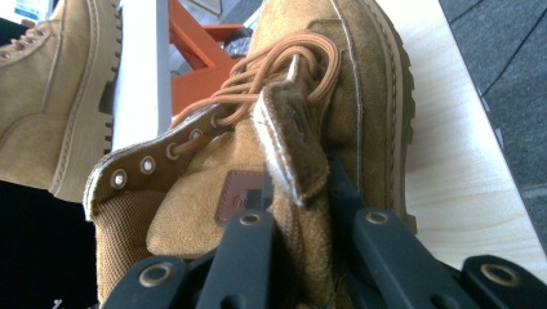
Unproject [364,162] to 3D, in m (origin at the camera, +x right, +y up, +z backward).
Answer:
(0.038, -0.004, -0.116)

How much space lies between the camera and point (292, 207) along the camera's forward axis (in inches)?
2.96

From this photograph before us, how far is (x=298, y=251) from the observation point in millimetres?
72

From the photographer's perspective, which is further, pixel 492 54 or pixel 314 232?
pixel 492 54

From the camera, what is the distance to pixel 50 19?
333mm

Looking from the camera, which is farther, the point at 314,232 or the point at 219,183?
the point at 219,183

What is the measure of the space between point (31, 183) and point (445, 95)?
15.47 inches

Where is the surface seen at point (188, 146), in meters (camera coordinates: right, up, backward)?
(-0.041, 0.004, -0.138)

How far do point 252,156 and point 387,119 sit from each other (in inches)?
2.44

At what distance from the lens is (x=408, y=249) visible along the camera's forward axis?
60 mm

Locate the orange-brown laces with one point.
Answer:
(284,63)

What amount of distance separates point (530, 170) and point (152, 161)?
0.99 meters

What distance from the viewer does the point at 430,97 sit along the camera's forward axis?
0.786ft

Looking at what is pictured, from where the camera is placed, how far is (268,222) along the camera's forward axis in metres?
0.07

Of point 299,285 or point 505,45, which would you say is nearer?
point 299,285

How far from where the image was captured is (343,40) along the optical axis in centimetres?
13.2

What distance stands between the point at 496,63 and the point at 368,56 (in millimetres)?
981

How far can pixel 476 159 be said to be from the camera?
211mm
